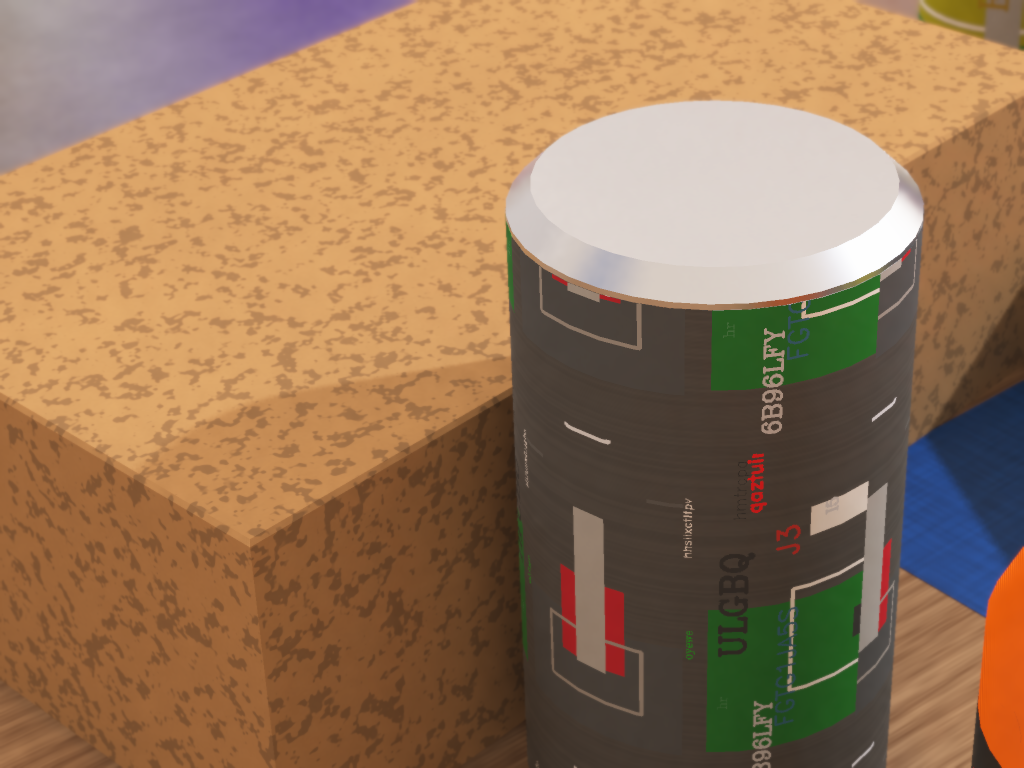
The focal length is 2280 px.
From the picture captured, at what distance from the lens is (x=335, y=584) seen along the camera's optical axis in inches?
14.93

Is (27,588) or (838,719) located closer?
(838,719)

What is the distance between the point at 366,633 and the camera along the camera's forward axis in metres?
0.39

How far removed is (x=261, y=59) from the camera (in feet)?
7.77

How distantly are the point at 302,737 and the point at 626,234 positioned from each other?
10.7 cm

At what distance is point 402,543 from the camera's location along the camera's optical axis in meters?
0.39

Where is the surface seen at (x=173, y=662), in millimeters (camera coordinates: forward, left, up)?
(395, 59, -48)

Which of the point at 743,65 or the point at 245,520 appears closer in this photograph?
the point at 245,520

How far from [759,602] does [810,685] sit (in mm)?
22

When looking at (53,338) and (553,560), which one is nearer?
(553,560)

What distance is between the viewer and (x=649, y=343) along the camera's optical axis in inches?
13.35

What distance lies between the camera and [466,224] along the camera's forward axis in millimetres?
449

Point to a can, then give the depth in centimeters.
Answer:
(711,437), 34.5 centimeters

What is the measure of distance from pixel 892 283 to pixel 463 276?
0.11 metres

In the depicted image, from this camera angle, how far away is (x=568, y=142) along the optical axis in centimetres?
37.2

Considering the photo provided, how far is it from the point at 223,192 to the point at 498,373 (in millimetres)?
93

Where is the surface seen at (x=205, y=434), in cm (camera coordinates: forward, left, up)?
(38.8, 5.2, -0.9)

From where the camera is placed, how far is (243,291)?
0.43 metres
